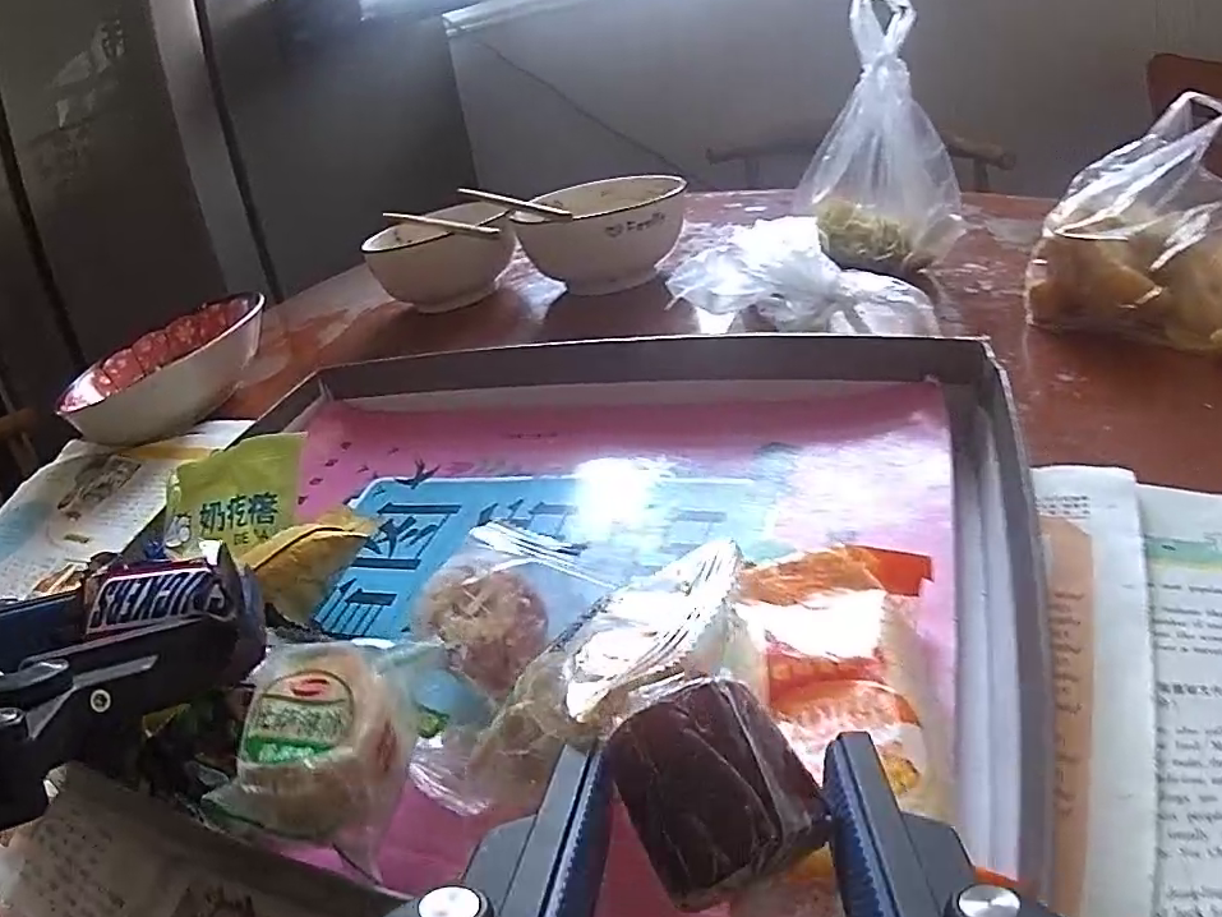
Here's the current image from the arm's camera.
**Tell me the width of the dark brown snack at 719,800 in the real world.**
About 1.0 inches.

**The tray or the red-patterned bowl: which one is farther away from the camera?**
The red-patterned bowl.

